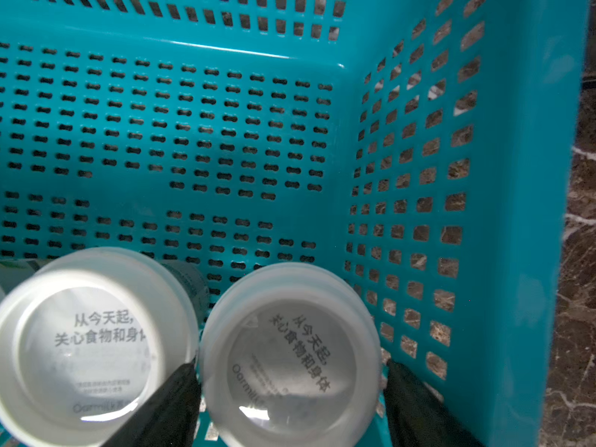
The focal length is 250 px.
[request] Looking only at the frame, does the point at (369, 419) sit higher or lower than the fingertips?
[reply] lower
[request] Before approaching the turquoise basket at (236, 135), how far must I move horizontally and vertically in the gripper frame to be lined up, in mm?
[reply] 36 millimeters left, 65 millimeters up
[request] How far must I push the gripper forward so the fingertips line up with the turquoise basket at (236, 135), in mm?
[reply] 113 millimeters
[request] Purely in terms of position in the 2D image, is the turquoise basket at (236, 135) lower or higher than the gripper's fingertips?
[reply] higher
